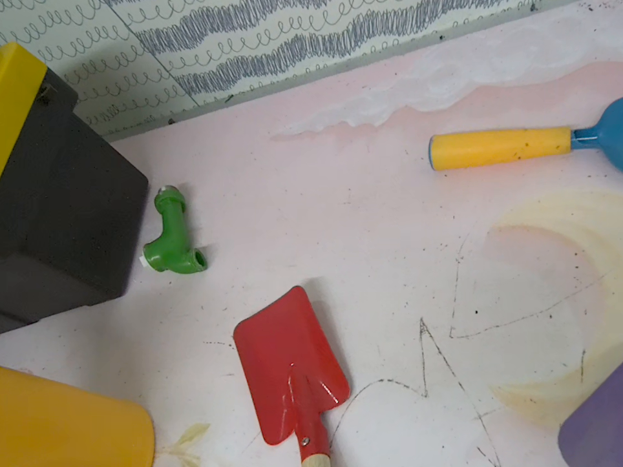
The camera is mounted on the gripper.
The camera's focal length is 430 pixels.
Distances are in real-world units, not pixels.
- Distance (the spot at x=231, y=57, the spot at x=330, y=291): 311 mm
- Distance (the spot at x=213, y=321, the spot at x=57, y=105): 218 mm
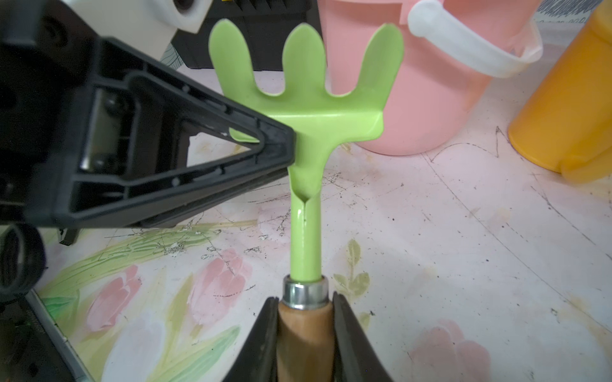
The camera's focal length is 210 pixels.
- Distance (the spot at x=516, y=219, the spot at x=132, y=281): 426 mm
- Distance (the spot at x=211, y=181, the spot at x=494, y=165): 307 mm
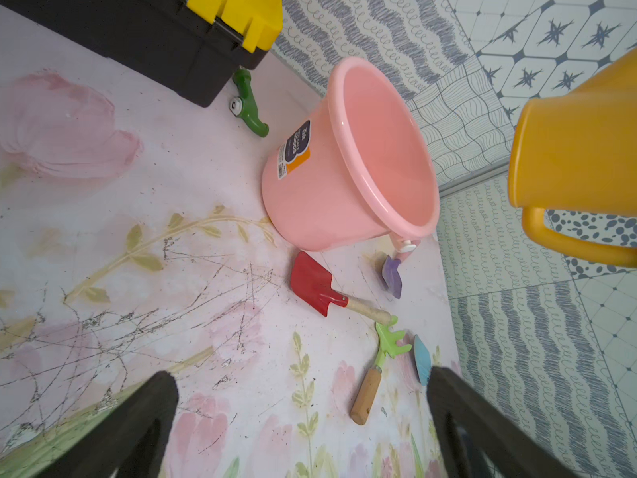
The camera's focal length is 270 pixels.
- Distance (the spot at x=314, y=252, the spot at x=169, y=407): 357 mm
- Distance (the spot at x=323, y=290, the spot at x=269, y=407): 168 mm
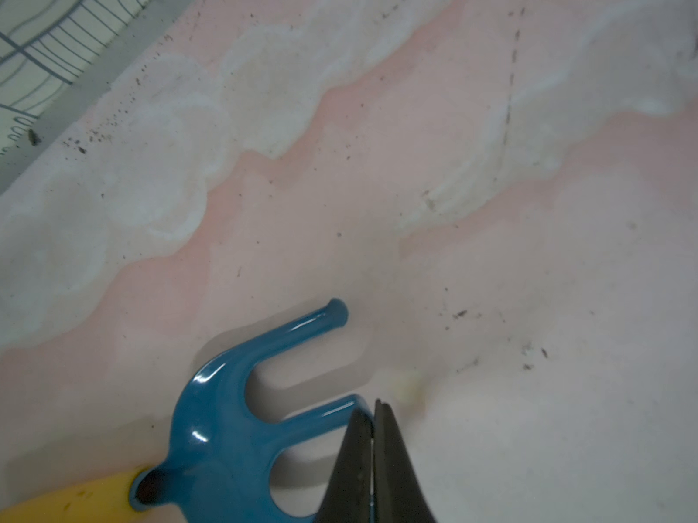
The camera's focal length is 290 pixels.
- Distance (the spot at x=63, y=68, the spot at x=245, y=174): 132 mm
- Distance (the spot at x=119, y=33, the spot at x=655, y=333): 273 mm
